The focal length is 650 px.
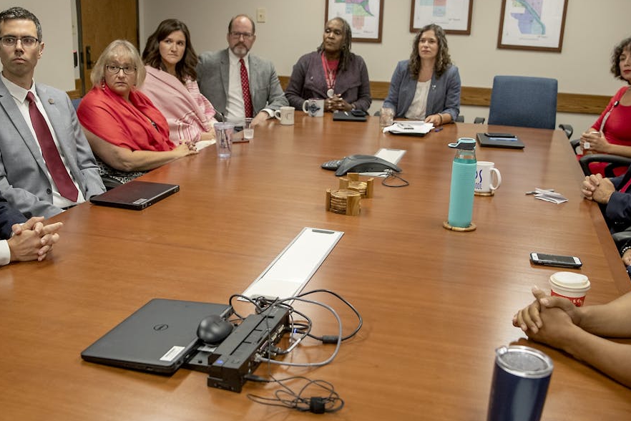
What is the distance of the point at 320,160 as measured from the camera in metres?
3.02

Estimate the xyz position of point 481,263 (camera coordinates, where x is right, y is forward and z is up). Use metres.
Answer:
(0.45, 1.80, -0.15)

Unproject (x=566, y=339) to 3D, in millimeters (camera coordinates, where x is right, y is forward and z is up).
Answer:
(502, 1329, -259)

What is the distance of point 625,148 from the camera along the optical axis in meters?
3.79

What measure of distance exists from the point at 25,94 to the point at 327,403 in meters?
2.09

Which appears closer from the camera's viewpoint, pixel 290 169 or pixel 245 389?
pixel 245 389

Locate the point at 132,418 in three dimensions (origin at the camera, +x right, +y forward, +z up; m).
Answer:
(-0.31, 1.06, -0.35)

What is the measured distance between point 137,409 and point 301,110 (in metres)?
3.80

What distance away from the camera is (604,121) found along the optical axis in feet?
13.5

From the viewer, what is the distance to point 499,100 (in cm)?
473

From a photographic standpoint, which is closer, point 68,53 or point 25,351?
point 25,351

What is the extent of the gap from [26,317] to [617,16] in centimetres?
573

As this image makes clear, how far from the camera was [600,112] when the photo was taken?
19.4 feet

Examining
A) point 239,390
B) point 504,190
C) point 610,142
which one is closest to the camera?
point 239,390

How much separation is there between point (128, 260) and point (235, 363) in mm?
691

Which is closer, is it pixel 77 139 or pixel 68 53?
pixel 77 139

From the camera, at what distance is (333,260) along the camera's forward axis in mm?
1775

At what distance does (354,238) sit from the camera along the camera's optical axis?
1959 mm

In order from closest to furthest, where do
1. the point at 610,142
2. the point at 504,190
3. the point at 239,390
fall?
the point at 239,390, the point at 504,190, the point at 610,142

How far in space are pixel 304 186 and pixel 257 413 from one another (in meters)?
1.51

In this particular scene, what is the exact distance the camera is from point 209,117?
13.5 feet

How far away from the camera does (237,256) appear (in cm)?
177

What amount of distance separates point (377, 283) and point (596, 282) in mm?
571
